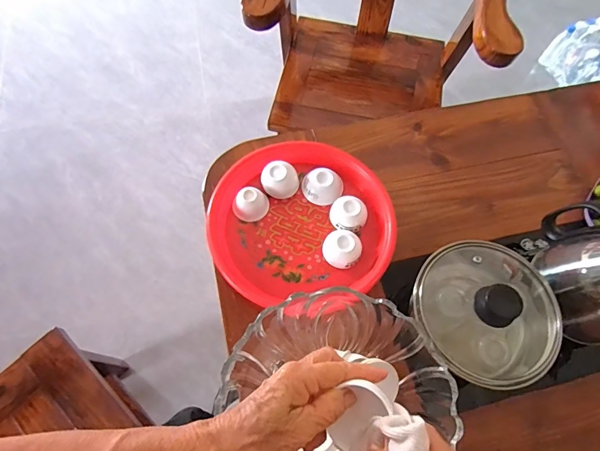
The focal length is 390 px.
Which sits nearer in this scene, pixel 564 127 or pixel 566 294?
pixel 566 294

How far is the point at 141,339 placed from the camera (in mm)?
1179

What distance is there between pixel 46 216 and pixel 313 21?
1.116 m

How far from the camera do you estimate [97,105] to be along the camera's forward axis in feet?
5.037

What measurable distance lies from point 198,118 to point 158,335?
0.847 metres

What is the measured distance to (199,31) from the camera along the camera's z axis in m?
1.785

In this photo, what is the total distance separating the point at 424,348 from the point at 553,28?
188.8cm

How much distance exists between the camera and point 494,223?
0.576 m

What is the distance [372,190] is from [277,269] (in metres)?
0.182

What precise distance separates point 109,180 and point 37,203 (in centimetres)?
25.1

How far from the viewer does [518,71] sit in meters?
1.751

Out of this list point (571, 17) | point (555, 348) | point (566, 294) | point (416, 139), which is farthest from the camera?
point (571, 17)

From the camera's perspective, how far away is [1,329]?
1153 millimetres

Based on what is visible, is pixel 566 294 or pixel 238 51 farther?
pixel 238 51

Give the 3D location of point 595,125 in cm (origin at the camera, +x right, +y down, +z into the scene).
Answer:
(50.7, -17.1, 66.6)

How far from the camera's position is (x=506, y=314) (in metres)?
0.404

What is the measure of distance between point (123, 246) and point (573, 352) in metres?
1.236

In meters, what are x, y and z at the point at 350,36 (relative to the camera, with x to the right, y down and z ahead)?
(0.159, -0.596, 1.223)

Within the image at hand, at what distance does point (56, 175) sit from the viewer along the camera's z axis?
4.645 ft

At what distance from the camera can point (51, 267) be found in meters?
1.252

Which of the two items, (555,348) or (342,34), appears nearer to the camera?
(555,348)

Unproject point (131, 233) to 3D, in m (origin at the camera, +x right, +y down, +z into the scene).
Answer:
(-0.575, 0.028, 1.326)

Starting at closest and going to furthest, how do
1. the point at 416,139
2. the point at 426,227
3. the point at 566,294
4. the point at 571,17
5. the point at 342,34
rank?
the point at 566,294 < the point at 426,227 < the point at 416,139 < the point at 342,34 < the point at 571,17
